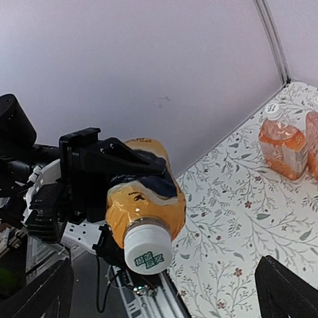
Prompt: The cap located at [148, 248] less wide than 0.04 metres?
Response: Yep.

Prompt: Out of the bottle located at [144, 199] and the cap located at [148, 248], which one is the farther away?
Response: The bottle.

